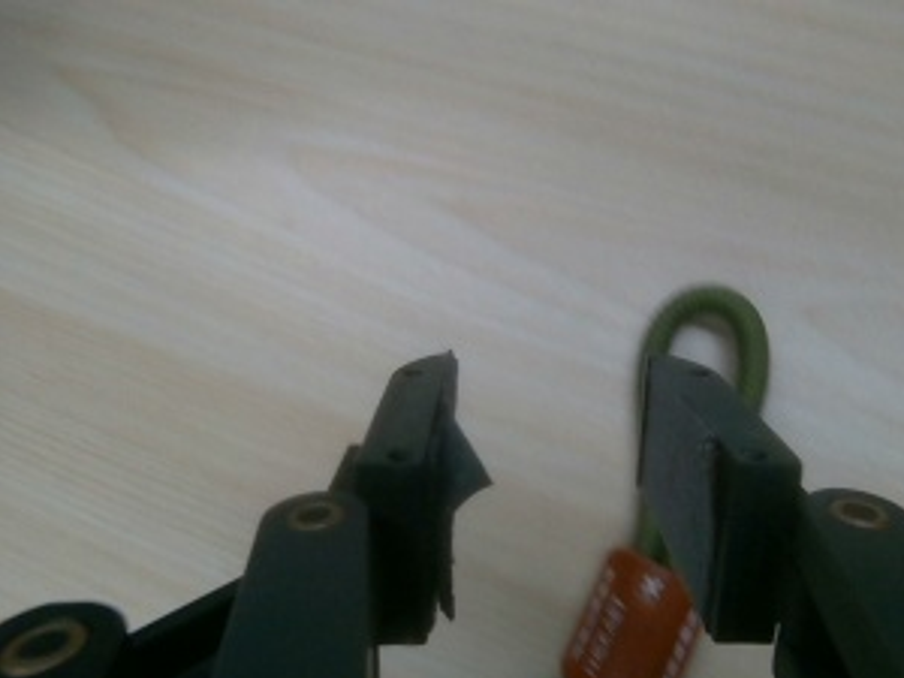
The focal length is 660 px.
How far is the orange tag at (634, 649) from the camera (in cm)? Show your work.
True span ≈ 2.5 cm
Edge pixels: (576, 624), (681, 670)
Apparent span = √((681 − 576)² + (670 − 624)²) = 115 px
Depth = focal length × true span / apparent span = 660 × 2.5 / 115 = 14.3 cm
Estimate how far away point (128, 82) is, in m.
0.20
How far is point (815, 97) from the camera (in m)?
0.17
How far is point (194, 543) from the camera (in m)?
0.17
